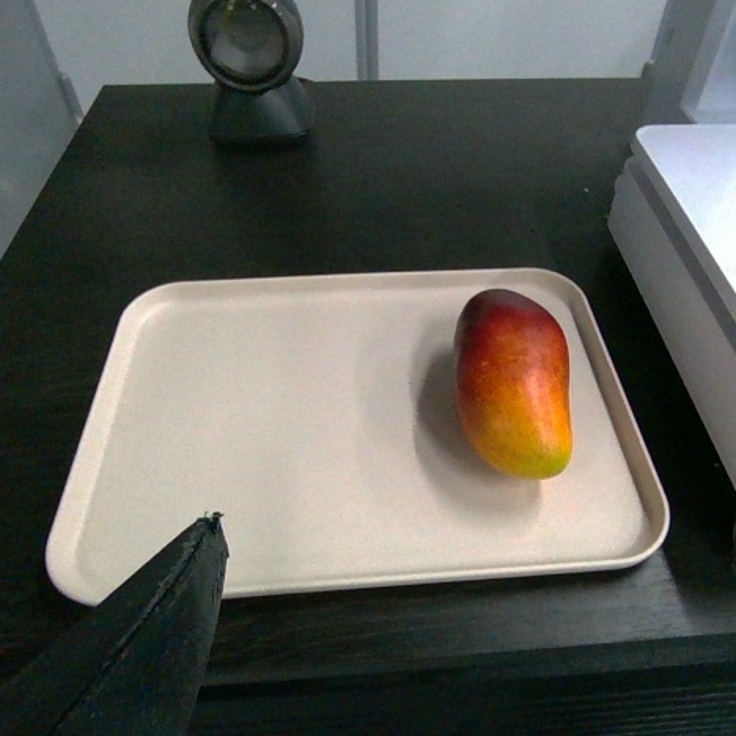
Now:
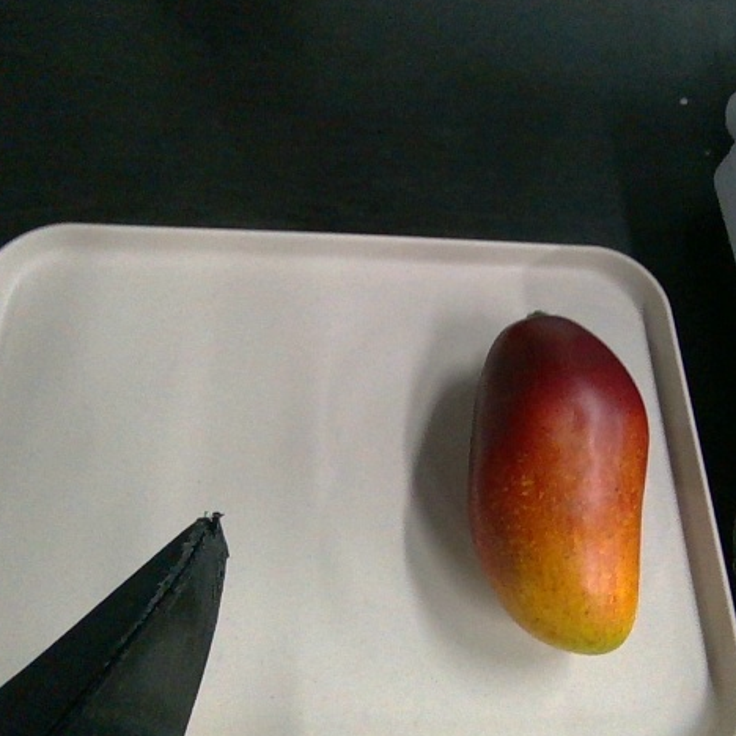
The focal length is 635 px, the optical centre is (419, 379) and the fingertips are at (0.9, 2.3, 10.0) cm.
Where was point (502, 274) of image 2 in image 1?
[468, 291]
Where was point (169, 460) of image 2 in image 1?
[250, 411]
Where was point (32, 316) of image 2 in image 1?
[154, 337]
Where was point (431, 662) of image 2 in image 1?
[440, 514]
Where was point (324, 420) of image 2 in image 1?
[353, 381]
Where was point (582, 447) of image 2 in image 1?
[518, 341]
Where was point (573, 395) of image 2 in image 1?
[511, 317]
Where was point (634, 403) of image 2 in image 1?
[553, 323]
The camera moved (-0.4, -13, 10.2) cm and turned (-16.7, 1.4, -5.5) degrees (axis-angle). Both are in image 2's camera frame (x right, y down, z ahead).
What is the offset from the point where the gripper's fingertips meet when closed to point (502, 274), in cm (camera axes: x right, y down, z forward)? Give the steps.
In image 1: (468, 291)
Lens distortion: small
Corrected for the turn = (468, 291) rotated by (16.7, -1.4, 5.5) degrees = (474, 94)
Disparity in y = 94 − 274 = -180 px
Pixels from centre = 94 − 379 = -285 px
Depth = (focal length × move down − pixels from centre × move ahead) / disparity = (635 × (-13) − (-285) × 10.2) / (-180) = (-8255 − (-2907)) / (-180) = -5348 / (-180) = 29.7 cm
Right of the camera = (x − centre x) × depth / focal length = (502 − 419) × 29.7 / 635 = 3.9 cm
Down from the camera = (y − centre y) × depth / focal length = (274 − 379) × 29.7 / 635 = -4.9 cm
Offset = (right, down, depth) − fingertips = (3.9, -4.9, 29.7) − (0.9, 2.3, 10.0) = (3.0, -7.2, 19.7) cm
Between the fingers? no
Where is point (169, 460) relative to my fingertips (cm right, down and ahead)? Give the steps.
In image 1: (250, 411)
Lens distortion: small
Corrected for the turn = (250, 411) rotated by (16.7, -1.4, 5.5) degrees = (234, 205)
Disparity in y = 205 − 460 = -255 px
Pixels from centre = 205 − 379 = -174 px
Depth = (focal length × move down − pixels from centre × move ahead) / disparity = (635 × (-13) − (-174) × 10.2) / (-255) = (-8255 − (-1774.8)) / (-255) = -6480.2 / (-255) = 25.4 cm
Right of the camera = (x − centre x) × depth / focal length = (169 − 419) × 25.4 / 635 = -10.0 cm
Down from the camera = (y − centre y) × depth / focal length = (460 − 379) × 25.4 / 635 = 3.2 cm
Offset = (right, down, depth) − fingertips = (-10.0, 3.2, 25.4) − (0.9, 2.3, 10.0) = (-10.9, 0.9, 15.4) cm
Between the fingers? no
